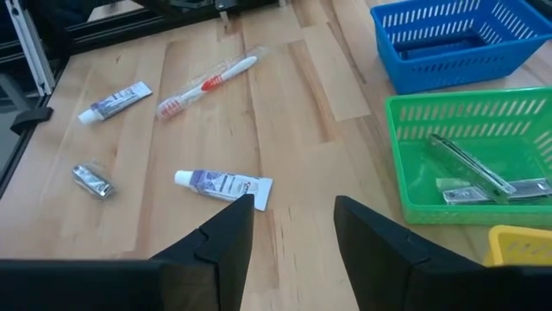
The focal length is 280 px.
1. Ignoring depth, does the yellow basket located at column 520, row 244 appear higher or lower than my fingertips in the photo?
lower
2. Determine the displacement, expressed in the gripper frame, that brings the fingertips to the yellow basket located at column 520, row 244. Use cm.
15.0 to the right, 6.1 down and 5.3 forward
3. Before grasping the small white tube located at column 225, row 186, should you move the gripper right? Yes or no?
no
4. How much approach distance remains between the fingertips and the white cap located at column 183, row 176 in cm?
17.2
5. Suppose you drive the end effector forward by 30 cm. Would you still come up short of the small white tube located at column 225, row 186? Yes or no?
no
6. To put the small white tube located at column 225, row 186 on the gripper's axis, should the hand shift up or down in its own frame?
down
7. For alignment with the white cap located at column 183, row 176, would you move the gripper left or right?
left
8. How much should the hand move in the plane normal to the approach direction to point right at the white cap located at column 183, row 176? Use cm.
10.6 to the left and 6.7 down
